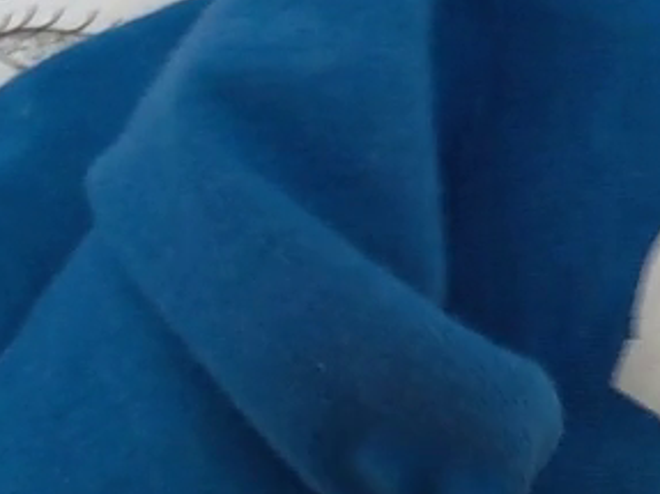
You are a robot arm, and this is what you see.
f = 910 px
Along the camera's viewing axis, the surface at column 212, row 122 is 91 mm out.
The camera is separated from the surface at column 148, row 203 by 95 mm.
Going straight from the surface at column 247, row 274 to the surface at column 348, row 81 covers 21 mm.
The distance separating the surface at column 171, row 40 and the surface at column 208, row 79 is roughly 28 mm.
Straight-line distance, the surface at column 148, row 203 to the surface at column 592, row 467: 55 mm.
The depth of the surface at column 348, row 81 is 90 mm.
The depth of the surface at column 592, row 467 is 97 mm.
